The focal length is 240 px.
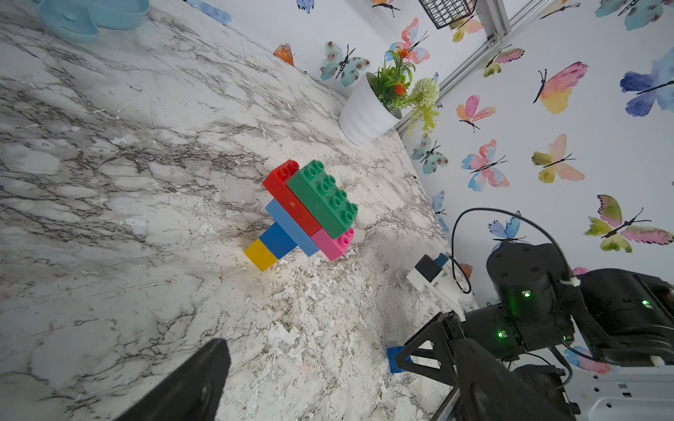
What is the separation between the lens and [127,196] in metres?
0.224

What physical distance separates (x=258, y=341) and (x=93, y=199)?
0.194 m

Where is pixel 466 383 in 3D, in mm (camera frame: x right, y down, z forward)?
(46, 58, 86)

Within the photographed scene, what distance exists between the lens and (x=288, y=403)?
240mm

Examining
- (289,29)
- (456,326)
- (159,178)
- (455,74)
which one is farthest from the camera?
(455,74)

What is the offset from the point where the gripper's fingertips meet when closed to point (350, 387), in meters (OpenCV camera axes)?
(0.013, 0.152, 0.199)

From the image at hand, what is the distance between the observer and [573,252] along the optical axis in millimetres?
612

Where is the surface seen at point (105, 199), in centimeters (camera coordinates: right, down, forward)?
(-21.1, -1.3, 21.2)

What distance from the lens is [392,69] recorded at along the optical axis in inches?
20.26

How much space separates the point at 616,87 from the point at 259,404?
3.044 ft

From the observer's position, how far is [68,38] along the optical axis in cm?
24.8

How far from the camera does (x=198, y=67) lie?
353mm

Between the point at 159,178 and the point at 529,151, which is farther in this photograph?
the point at 529,151

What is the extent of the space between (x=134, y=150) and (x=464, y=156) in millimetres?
853

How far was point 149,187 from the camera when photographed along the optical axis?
0.240m

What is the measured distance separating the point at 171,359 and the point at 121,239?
10.7 centimetres

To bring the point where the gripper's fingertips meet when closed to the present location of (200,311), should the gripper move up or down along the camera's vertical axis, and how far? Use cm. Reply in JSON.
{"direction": "down", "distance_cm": 3.5}

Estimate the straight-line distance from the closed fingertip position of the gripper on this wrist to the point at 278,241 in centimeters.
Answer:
16.7

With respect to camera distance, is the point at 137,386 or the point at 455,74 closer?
the point at 137,386

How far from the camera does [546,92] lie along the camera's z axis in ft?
2.153

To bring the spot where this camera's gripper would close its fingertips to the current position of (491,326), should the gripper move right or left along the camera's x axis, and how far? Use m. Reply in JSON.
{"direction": "right", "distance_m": 0.175}

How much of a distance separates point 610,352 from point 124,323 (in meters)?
0.420

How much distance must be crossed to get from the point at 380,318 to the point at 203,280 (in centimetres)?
26.8

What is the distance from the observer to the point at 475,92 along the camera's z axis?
0.787 m

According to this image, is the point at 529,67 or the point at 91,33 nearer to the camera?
the point at 91,33

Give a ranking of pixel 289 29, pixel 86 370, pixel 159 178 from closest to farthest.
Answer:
pixel 86 370 < pixel 159 178 < pixel 289 29

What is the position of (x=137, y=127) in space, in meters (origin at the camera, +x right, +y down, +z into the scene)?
(-0.221, -0.089, 0.257)
